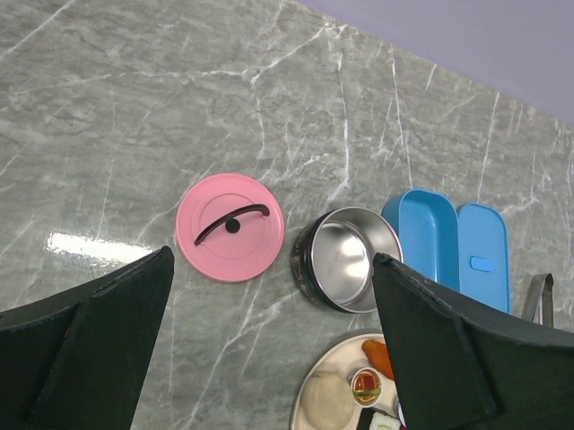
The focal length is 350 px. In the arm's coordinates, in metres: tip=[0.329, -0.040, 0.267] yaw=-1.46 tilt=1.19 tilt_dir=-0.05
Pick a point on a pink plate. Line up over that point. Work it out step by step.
Pink plate: pixel (230, 227)
Spot straight below the gripper: (191, 292)
Gap right in the image ≈ 0.033 m
Gap up in the image ≈ 0.070 m
Image right, in the arm's axes = (cos(yaw), sin(yaw)) = (cos(-1.46), sin(-1.46)) = (0.111, -0.994)
Image up, in the arm's axes = (-sin(yaw), cos(yaw)) = (0.994, 0.111)
Move = gap right · image right + gap up · image up = 0.033 · (0.111, -0.994) + 0.070 · (0.994, 0.111) = (0.073, -0.025) m
Target = tip + move = (0.329, -0.040) + (0.073, -0.025) = (0.402, -0.065) m
Length of the move = √(0.073² + (-0.025)²) = 0.077 m
Lined up already (within 0.02 m)? 0.077 ≥ 0.02, so no
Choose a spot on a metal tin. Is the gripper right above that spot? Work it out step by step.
Metal tin: pixel (335, 248)
Spot straight below the gripper: (191, 292)
Gap right in the image ≈ 0.171 m
Gap up in the image ≈ 0.059 m
Image right, in the arm's axes = (cos(yaw), sin(yaw)) = (cos(-1.46), sin(-1.46)) = (0.111, -0.994)
Image up, in the arm's axes = (-sin(yaw), cos(yaw)) = (0.994, 0.111)
Move = gap right · image right + gap up · image up = 0.171 · (0.111, -0.994) + 0.059 · (0.994, 0.111) = (0.078, -0.163) m
Target = tip + move = (0.329, -0.040) + (0.078, -0.163) = (0.407, -0.203) m
Length of the move = √(0.078² + (-0.163)²) = 0.181 m
Lined up (within 0.02 m)? 0.181 ≥ 0.02, so no
